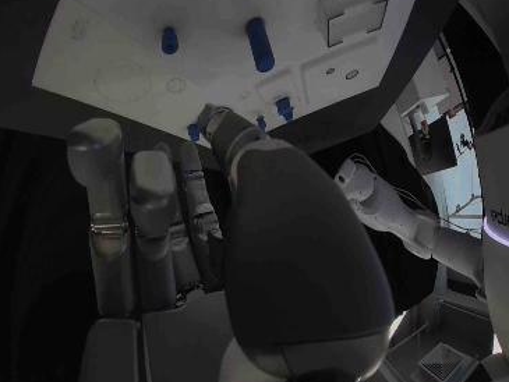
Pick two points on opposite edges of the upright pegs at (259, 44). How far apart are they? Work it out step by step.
True span: about 4.1 cm
Opposite edges: (252, 19), (267, 71)
Span in pixels = sqrt((267 - 252)^2 + (71 - 19)^2) = 54 px
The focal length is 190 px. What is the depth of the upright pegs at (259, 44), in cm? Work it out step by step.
Depth = focal length * true span / span in pixels = 190 * 4.1 / 54 = 14.4 cm
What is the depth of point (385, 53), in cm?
21.6
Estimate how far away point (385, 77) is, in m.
0.285
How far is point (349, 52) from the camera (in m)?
0.203
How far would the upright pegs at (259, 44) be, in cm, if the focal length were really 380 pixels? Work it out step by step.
Depth = focal length * true span / span in pixels = 380 * 4.1 / 54 = 28.9 cm
